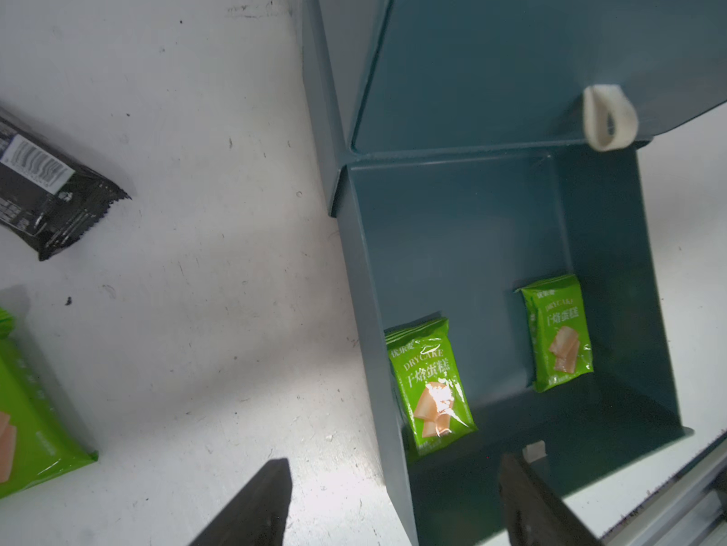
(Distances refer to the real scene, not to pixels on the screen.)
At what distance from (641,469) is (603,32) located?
33.4 cm

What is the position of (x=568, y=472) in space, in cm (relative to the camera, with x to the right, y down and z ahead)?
(12.3, 11.2, 17.9)

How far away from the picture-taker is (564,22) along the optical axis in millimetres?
77

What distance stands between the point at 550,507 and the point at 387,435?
0.371 feet

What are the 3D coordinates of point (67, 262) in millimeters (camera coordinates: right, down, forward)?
(-155, -5, 161)

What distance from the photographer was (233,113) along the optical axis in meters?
0.19

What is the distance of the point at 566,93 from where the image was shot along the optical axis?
0.11 metres

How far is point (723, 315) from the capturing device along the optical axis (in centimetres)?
30.7

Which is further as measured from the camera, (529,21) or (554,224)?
(554,224)

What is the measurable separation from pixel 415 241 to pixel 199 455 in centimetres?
17.9

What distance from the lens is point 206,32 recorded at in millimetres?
192

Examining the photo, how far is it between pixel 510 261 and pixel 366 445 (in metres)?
0.16

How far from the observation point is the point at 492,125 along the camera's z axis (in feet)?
0.41

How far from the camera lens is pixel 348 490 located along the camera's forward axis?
7.42 inches

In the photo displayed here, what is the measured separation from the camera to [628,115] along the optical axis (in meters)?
0.11

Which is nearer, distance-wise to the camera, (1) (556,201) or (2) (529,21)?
(2) (529,21)

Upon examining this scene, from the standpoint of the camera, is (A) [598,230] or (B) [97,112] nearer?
(B) [97,112]

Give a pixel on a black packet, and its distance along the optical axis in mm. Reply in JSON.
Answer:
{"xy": [8, 160], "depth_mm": 146}
